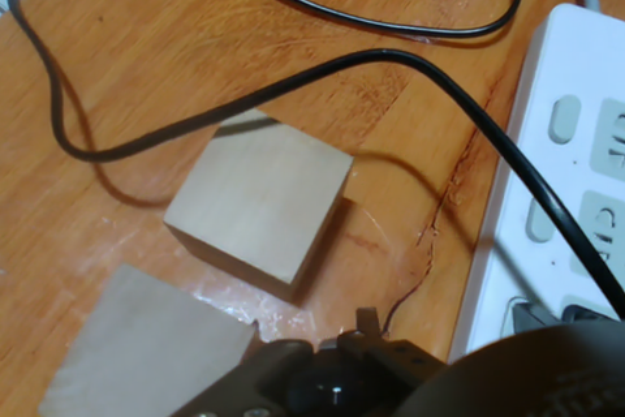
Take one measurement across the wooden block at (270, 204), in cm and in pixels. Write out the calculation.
Real size ≈ 4.9 cm
Edge pixels: (194, 166), (322, 230)
Size in pixels = √((322 - 194)² + (230 - 166)²) = 143 px
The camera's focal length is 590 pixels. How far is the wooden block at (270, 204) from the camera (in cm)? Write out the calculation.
Distance = focal length × real size / size in pixels = 590 × 4.9 / 143 = 20.2 cm
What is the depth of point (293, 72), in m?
0.271
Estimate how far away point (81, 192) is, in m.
0.245
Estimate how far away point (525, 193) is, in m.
0.231
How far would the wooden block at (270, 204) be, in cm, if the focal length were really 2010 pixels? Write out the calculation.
Distance = focal length × real size / size in pixels = 2010 × 4.9 / 143 = 68.9 cm
